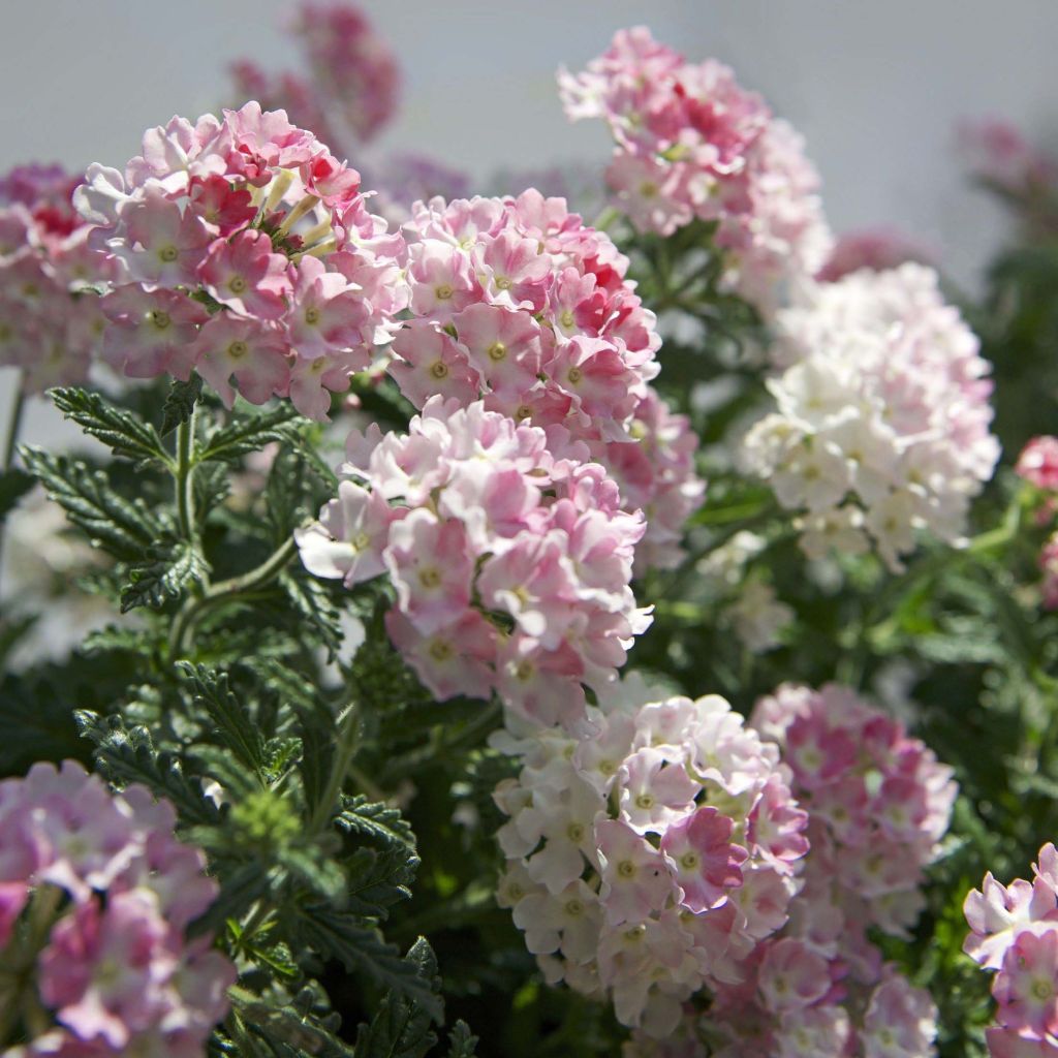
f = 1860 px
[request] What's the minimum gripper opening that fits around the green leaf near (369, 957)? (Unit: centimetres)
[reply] 1.8
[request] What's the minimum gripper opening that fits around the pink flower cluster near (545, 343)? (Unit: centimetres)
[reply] 4.1
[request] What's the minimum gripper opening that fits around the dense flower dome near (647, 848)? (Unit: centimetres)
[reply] 5.4
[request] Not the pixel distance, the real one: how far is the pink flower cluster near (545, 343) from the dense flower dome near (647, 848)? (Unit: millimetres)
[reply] 83
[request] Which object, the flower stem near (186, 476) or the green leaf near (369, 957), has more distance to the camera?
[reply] flower stem
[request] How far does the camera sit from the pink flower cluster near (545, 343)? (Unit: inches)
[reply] 11.9
